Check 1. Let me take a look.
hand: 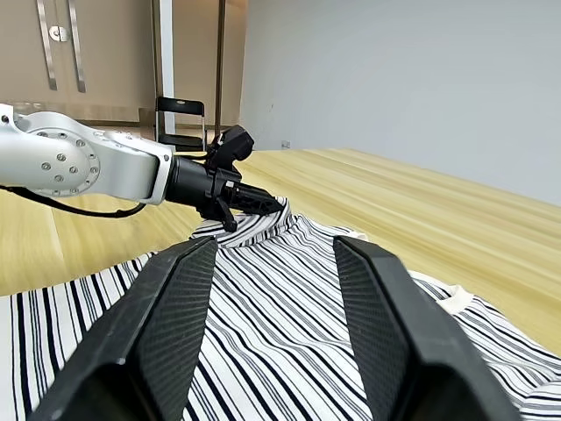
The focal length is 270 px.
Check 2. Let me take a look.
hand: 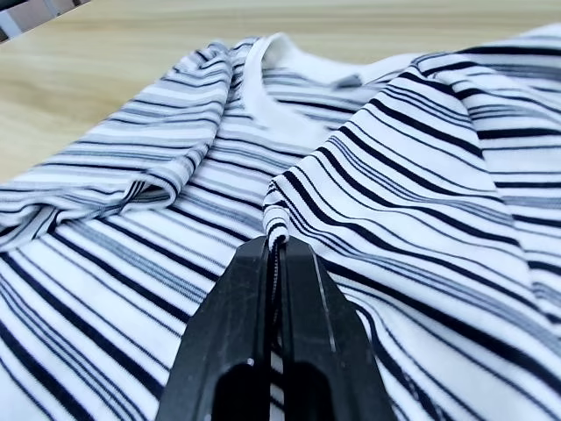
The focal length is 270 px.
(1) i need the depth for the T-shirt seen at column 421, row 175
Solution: It's 13 centimeters away.
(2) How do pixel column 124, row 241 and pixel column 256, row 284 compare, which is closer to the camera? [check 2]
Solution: Closer: pixel column 256, row 284
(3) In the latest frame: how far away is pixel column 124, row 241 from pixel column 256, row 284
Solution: Approximately 9 centimeters.
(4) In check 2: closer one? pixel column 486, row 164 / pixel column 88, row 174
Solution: That would be pixel column 486, row 164.
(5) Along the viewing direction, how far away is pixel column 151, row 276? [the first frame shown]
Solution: 7 centimeters or so.
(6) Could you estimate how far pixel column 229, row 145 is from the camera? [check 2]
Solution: Roughly 16 centimeters.
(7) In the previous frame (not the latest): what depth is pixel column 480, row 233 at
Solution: Estimated at 47 centimeters.
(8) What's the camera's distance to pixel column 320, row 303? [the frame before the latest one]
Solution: Its depth is about 26 centimeters.
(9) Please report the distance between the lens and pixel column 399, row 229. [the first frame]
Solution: That's 45 centimeters.
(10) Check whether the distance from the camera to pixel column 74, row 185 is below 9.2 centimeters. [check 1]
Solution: No.
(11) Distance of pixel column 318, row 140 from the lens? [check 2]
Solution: Its depth is about 15 centimeters.
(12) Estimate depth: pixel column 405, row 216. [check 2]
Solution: Depth: 11 centimeters.
